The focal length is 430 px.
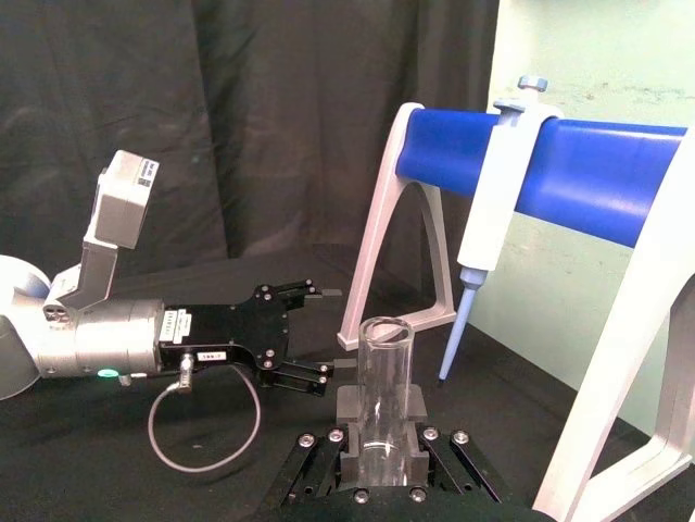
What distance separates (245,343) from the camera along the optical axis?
32.6cm

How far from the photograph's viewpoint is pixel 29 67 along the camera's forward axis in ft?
1.823

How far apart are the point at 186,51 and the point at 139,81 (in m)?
0.079

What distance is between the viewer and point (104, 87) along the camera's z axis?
595 mm

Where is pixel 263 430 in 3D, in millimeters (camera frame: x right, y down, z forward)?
(-76, 153, 388)

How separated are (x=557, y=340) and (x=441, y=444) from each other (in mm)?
772

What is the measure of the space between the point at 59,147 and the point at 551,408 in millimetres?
706

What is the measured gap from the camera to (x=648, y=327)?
23.4cm

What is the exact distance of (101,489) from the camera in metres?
0.331

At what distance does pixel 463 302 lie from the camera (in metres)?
0.338

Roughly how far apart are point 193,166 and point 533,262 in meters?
0.637

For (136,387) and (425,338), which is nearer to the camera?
(136,387)

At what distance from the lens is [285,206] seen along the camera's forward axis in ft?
2.574

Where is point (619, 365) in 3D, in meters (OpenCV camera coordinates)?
(0.156, 0.060, 0.243)

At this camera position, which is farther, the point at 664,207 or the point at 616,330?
the point at 616,330

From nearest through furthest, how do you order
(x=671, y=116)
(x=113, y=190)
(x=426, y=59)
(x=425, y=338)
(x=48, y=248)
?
(x=113, y=190), (x=425, y=338), (x=671, y=116), (x=48, y=248), (x=426, y=59)

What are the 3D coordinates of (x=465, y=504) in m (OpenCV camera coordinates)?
(0.027, 0.055, 0.097)

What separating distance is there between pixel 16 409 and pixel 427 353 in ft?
1.393

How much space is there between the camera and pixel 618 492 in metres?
0.313

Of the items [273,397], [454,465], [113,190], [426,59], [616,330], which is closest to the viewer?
[454,465]

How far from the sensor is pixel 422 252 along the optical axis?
90.9 centimetres

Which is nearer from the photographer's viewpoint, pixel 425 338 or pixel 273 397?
pixel 273 397

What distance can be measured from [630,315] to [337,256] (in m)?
0.565
